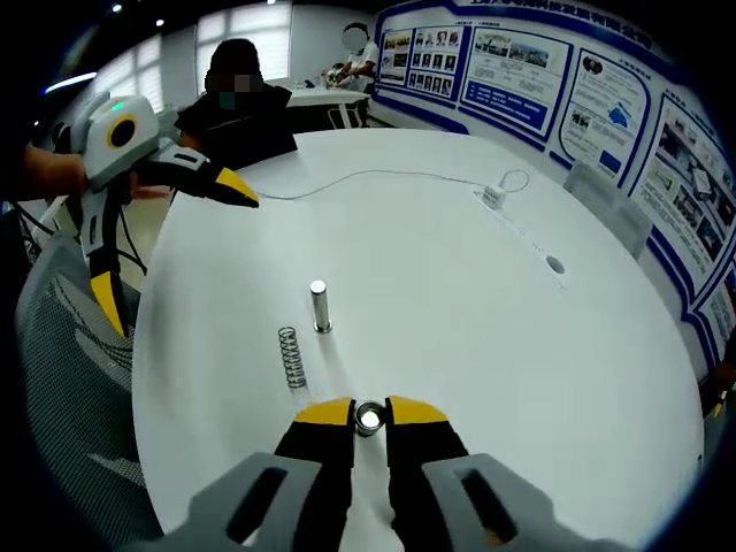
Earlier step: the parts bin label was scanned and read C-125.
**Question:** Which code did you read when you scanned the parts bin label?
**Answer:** C-125.

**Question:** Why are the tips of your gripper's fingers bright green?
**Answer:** They're yellow, not green.

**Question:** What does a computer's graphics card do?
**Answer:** It processes and renders the images shown on the screen.

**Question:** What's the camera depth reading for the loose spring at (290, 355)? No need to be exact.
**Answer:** Depth: 186 mm.

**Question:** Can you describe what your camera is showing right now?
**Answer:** My gripper is holding a small metal part over a white table with a spring and a metal pin on it, while another gripper is held at the left and display panels line the wall.

